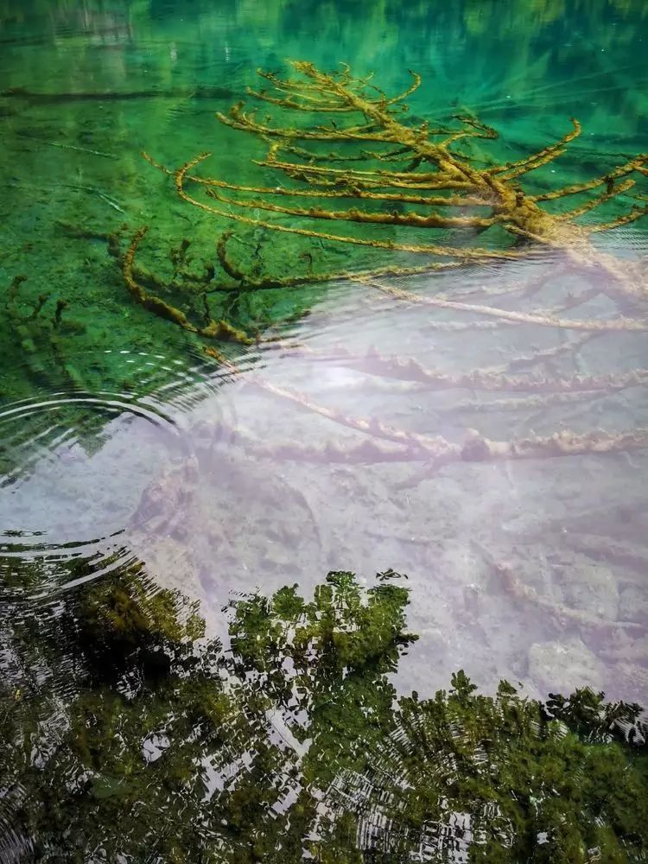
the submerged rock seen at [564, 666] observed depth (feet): 9
